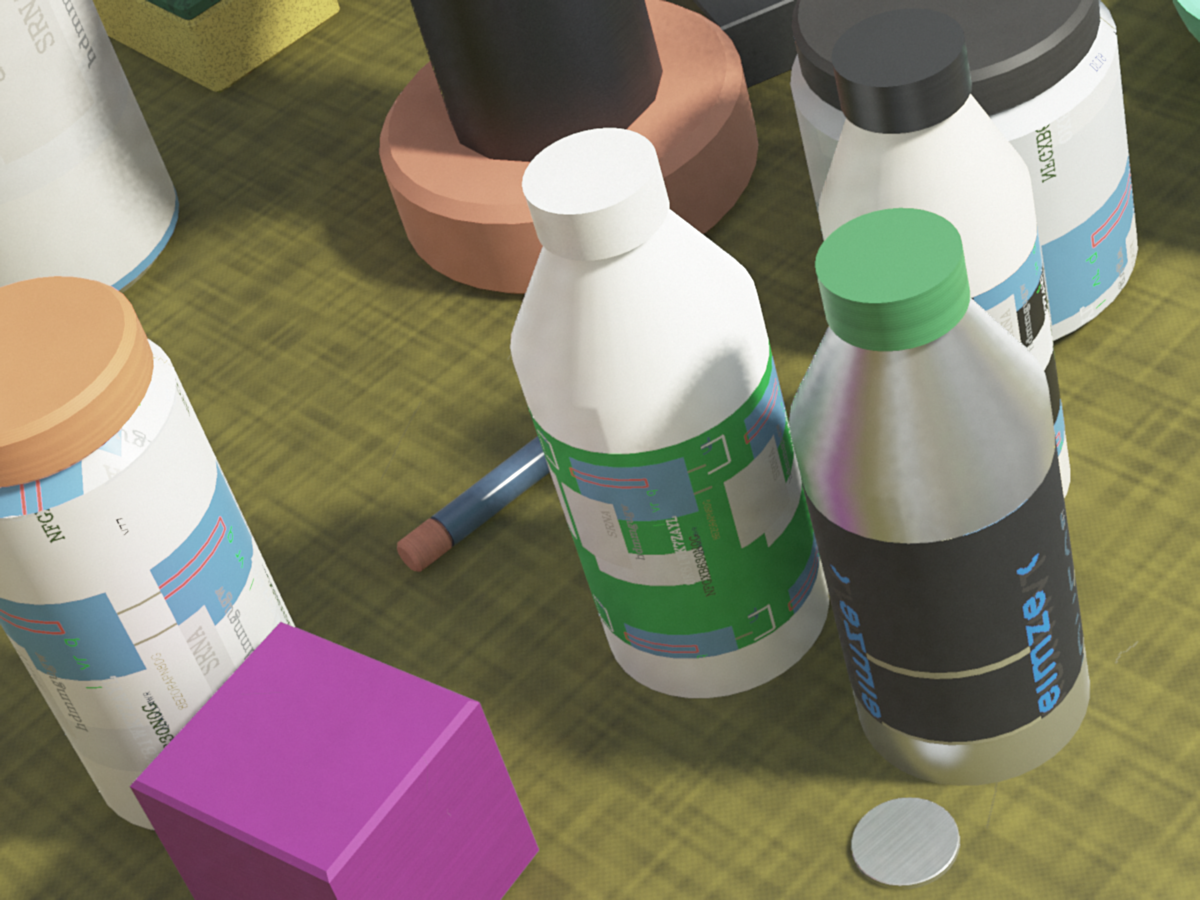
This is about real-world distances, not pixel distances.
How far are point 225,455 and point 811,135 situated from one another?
20.1cm

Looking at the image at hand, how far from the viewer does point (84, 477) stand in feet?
1.70

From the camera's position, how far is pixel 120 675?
0.55 m

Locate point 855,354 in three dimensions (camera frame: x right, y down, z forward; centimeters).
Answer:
(5.2, -2.0, 48.8)

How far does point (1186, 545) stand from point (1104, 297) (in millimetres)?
88

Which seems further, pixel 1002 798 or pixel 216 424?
pixel 216 424

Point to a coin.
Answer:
[905, 843]

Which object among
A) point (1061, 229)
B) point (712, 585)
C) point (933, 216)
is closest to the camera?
point (933, 216)

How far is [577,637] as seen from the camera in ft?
2.03

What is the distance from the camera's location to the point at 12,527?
20.47 inches

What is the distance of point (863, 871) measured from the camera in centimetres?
54.1

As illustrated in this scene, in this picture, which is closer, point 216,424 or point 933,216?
point 933,216

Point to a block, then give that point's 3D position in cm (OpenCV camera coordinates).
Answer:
(335, 785), at (-5.8, 7.3, 52.2)

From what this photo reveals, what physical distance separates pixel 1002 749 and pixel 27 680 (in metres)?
0.27

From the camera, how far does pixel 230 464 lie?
0.70 m

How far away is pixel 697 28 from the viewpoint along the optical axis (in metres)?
0.75

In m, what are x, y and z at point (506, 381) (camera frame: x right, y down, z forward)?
(-0.027, -0.020, 0.699)

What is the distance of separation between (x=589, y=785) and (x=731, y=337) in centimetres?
12.2

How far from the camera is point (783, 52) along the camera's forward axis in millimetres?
775
